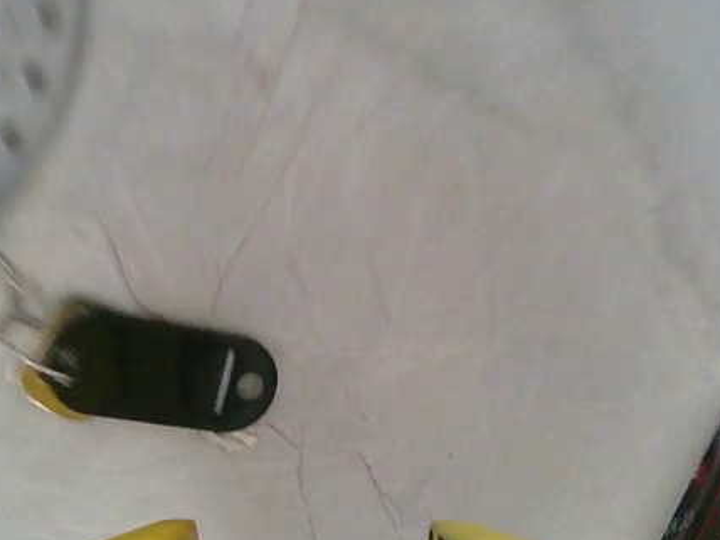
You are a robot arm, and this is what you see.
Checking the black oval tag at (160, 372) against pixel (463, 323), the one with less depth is the black oval tag at (160, 372).
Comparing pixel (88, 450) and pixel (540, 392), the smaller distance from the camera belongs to pixel (88, 450).
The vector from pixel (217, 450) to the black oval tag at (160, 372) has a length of 0.9 in.
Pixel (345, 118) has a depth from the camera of 5.8 in.
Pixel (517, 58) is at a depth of 6.5 in.
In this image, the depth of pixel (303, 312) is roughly 5.9 in.
